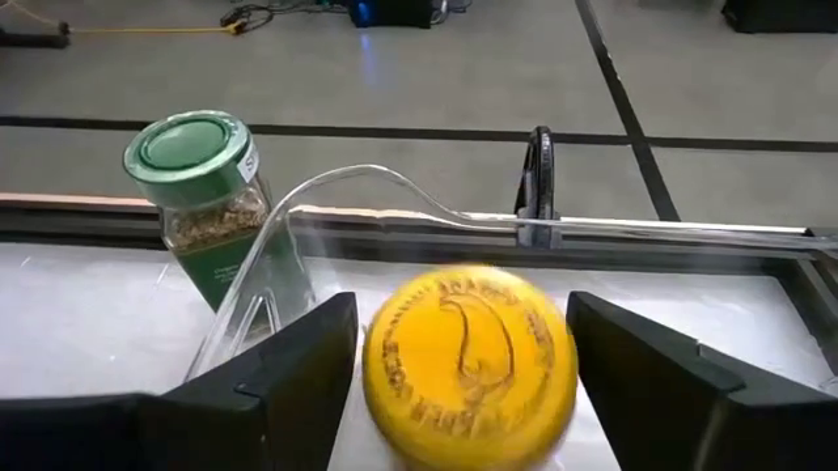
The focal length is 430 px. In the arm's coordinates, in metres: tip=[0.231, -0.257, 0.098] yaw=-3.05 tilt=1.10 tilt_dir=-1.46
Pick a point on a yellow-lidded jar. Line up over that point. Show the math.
Yellow-lidded jar: pixel (468, 366)
Spot straight below the gripper: (466, 309)
Gap right in the image ≈ -0.001 m
Gap up in the image ≈ -0.022 m
Image right, in the arm's axes = (cos(yaw), sin(yaw)) = (cos(-3.05), sin(-3.05)) = (-0.996, -0.091)
Image up, in the arm's axes = (-sin(yaw), cos(yaw)) = (0.091, -0.996)
Move = gap right × image right + gap up × image up = -0.001 × (-0.996, -0.091) + (-0.022) × (0.091, -0.996) = (-0.001, 0.022) m
New position = tip + move = (0.231, -0.257) + (-0.001, 0.022) = (0.230, -0.235) m
Length of the move = √((-0.001)² + 0.022²) = 0.022 m
Lined up to begin with (within 0.02 m)? 0.022 ≥ 0.02, so no
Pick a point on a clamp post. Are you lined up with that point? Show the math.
Clamp post: pixel (540, 183)
Spot straight below the gripper: (466, 309)
Gap right in the image ≈ 0.052 m
Gap up in the image ≈ 0.129 m
Image right, in the arm's axes = (cos(yaw), sin(yaw)) = (cos(-3.05), sin(-3.05)) = (-0.996, -0.091)
Image up, in the arm's axes = (-sin(yaw), cos(yaw)) = (0.091, -0.996)
Move = gap right × image right + gap up × image up = 0.052 × (-0.996, -0.091) + 0.129 × (0.091, -0.996) = (-0.040, -0.133) m
New position = tip + move = (0.231, -0.257) + (-0.040, -0.133) = (0.191, -0.390) m
Length of the move = √((-0.040)² + (-0.133)²) = 0.139 m
Lined up (within 0.02 m)? 0.139 ≥ 0.02, so no
